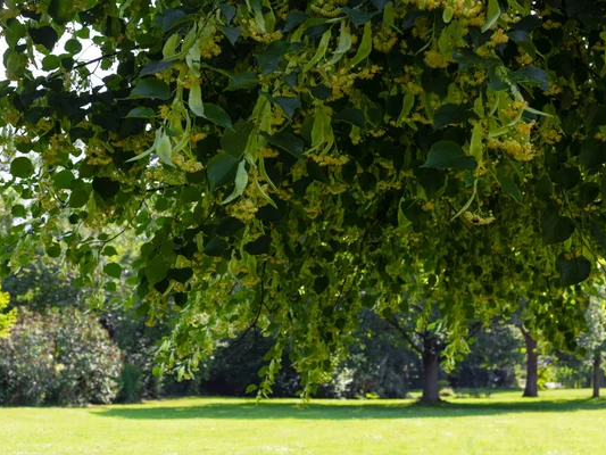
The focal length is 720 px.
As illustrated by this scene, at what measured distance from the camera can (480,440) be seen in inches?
533

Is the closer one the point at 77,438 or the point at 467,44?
the point at 467,44

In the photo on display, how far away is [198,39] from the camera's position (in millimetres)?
1591

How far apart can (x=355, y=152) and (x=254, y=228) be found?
0.55 meters

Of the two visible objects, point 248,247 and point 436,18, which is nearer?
point 436,18

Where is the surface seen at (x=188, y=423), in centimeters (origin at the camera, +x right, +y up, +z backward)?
(-282, -481, -1764)

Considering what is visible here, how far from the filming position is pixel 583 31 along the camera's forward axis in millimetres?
2499

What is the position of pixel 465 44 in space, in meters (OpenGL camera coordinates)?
(0.37, 0.41, -1.63)

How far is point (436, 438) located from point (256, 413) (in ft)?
27.4

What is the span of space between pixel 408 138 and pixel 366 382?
1162 inches

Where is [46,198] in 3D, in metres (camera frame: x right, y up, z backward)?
(-1.15, 0.13, -3.21)

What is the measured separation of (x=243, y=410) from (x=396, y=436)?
375 inches

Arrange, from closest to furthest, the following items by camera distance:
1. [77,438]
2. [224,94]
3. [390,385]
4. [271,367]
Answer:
[224,94]
[271,367]
[77,438]
[390,385]

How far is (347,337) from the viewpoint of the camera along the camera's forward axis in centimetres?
472

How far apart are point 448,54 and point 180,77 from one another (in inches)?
23.1

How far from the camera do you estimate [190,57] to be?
145 cm

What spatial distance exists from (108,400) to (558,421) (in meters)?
14.7

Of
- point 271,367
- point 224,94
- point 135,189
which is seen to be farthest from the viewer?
point 271,367

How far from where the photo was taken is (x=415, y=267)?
5.07 m

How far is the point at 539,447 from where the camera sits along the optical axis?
41.4ft

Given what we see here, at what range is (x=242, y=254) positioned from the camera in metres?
2.10

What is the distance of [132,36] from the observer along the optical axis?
294 cm

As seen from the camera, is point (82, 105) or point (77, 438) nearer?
point (82, 105)
